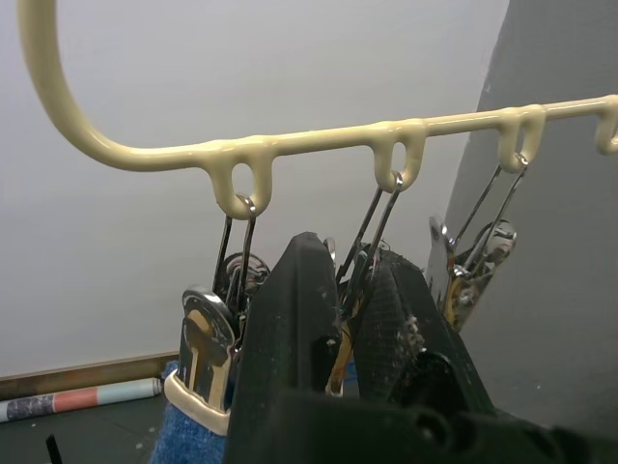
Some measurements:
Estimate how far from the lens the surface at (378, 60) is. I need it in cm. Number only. 65.3
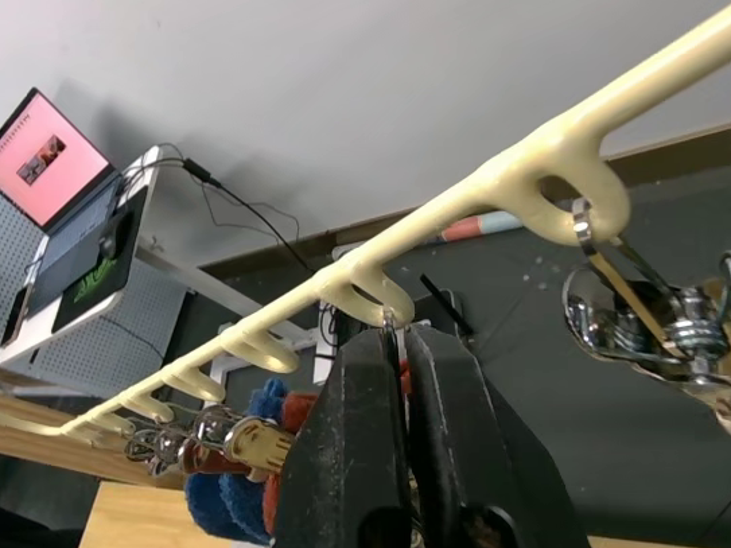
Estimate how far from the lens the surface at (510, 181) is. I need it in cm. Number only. 8.1
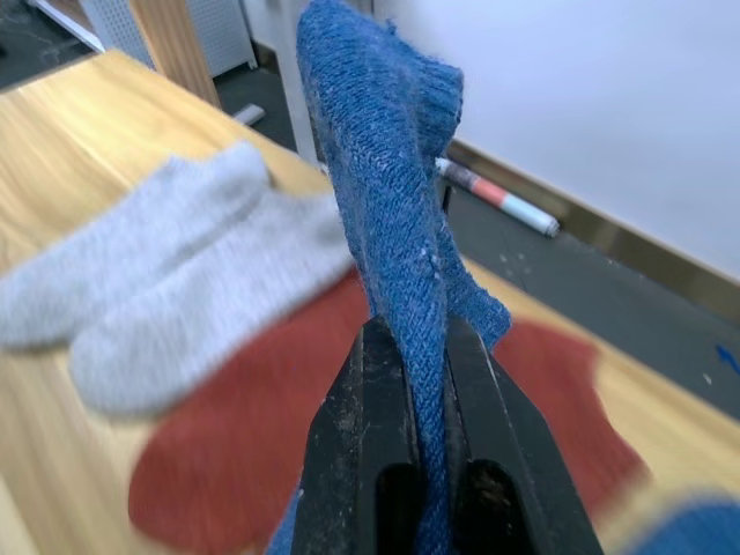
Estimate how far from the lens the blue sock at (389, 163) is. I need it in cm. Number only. 9.0
